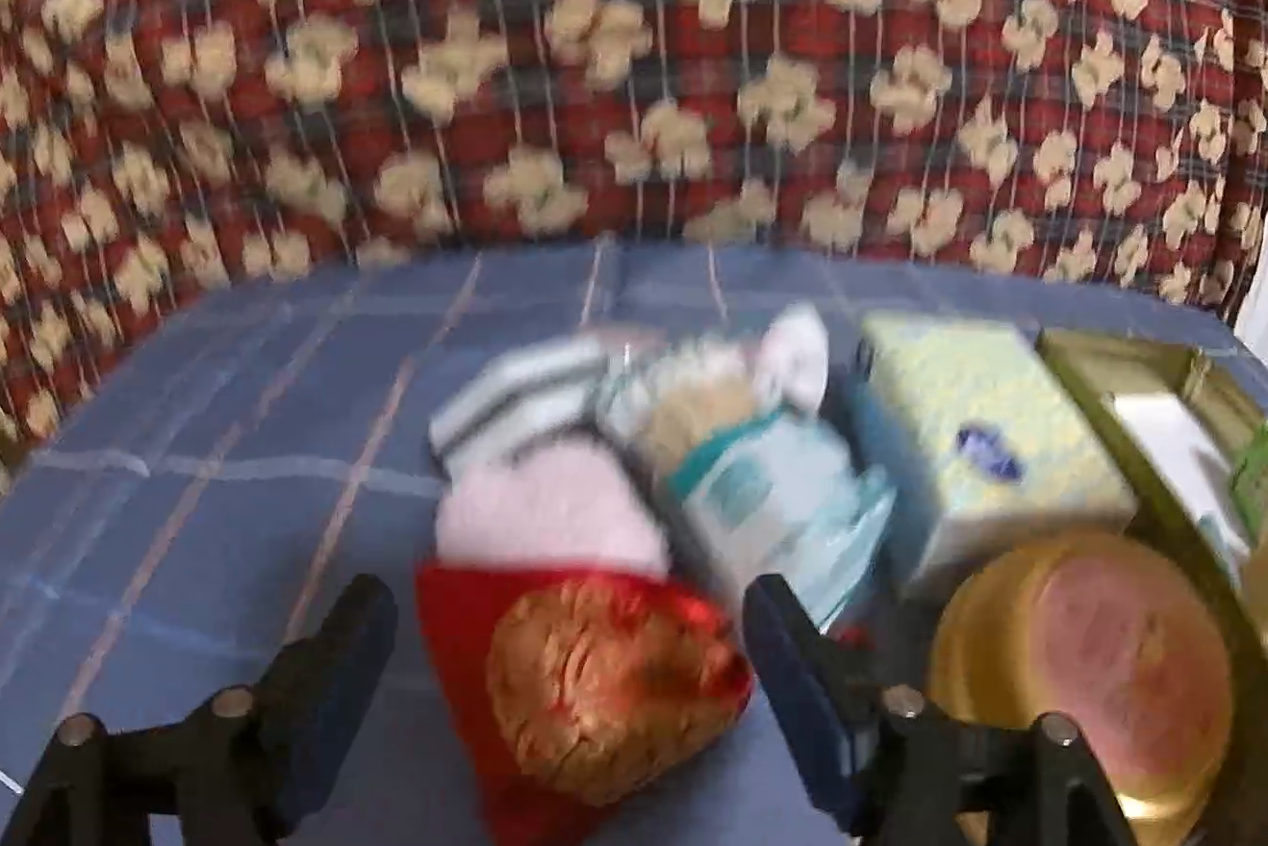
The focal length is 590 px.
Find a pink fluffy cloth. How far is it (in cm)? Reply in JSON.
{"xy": [544, 514], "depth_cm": 18.3}
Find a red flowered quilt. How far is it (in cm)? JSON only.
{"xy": [583, 13], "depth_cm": 32.5}
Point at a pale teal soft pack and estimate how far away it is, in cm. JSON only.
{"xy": [765, 485], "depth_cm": 14.3}
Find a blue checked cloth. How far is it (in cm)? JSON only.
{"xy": [197, 503], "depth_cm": 23.9}
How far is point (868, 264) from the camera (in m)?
0.420
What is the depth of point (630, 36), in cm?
33.5
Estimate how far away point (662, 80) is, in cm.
35.7
